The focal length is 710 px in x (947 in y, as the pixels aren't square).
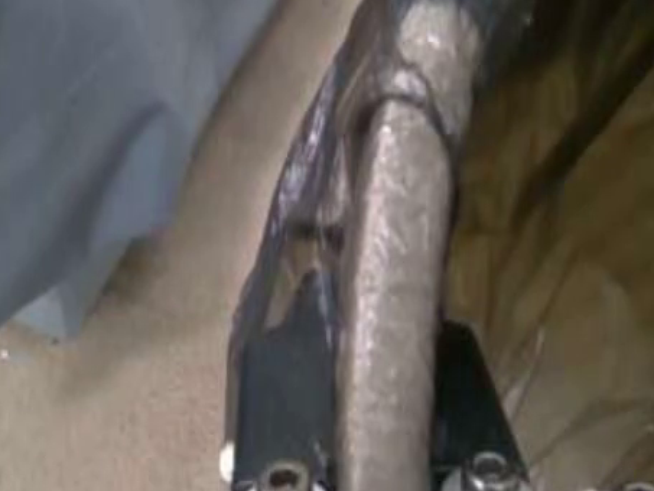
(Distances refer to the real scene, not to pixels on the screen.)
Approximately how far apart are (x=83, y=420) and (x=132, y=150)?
0.597ft

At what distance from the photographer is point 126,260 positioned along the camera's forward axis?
0.613 metres

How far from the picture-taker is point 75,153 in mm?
392

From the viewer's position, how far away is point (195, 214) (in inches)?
25.38

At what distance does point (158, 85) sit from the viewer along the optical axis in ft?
1.390

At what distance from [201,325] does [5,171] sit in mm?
233

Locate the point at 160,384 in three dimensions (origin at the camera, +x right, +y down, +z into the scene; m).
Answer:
(-0.130, 0.081, 0.539)

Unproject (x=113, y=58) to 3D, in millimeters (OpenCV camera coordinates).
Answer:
(-120, -78, 390)

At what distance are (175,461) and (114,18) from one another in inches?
9.50

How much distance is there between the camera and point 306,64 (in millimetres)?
792

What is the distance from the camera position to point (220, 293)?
594mm

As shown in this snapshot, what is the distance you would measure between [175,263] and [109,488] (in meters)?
0.171

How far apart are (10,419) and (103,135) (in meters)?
0.214

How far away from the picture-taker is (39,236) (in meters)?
0.398

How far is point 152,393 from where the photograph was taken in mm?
533

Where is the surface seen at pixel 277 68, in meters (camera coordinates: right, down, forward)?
(-0.056, -0.143, 0.777)

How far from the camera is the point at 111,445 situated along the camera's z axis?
50.6cm
